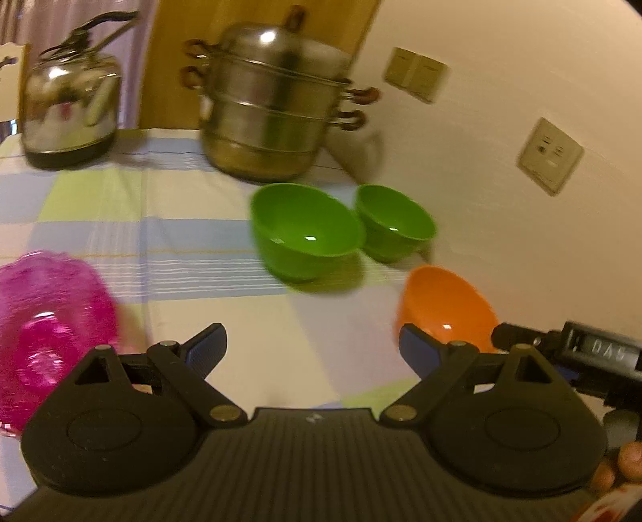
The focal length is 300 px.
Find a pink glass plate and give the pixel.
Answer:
[48, 321]

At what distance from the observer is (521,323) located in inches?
14.62

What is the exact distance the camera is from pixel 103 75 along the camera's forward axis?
0.341m

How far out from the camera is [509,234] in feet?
1.283

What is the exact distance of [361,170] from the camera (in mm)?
686

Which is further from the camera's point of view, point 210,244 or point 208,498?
point 210,244

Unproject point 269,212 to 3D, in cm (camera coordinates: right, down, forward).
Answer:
(-5.9, -5.8, 40.4)

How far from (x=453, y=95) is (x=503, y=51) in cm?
13.8

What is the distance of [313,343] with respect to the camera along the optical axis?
32.5cm

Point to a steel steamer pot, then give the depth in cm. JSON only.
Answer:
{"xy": [273, 117], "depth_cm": 44.7}

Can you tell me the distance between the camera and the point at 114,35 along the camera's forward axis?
1.028 ft

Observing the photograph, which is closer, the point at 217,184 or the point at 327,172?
the point at 217,184

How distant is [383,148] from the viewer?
2.029 feet

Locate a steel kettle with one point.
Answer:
(70, 109)

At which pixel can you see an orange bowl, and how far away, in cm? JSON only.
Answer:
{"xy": [445, 309], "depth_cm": 38.8}

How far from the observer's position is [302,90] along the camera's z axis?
430 mm

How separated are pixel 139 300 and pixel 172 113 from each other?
0.504 meters

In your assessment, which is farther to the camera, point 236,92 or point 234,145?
point 234,145

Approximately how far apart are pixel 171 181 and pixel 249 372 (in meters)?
0.356

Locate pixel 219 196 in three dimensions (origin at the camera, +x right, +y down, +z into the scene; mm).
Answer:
(-155, -98, 475)

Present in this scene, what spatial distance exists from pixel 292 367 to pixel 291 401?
1.54 inches
